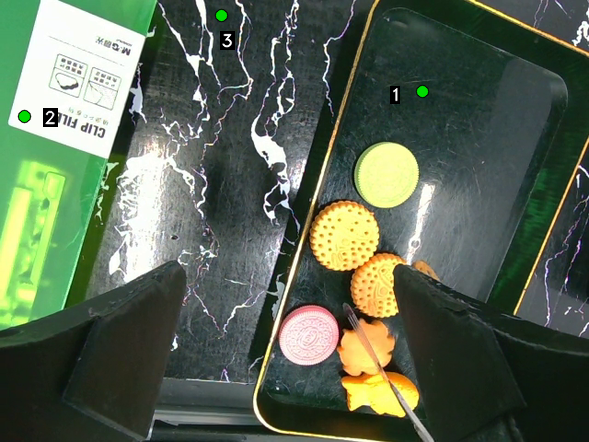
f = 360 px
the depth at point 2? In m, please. That's 0.191 metres.
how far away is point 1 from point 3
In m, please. About 0.140 metres.
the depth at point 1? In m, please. 0.244 metres or so.
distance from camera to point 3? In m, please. I'd estimate 0.215 metres.
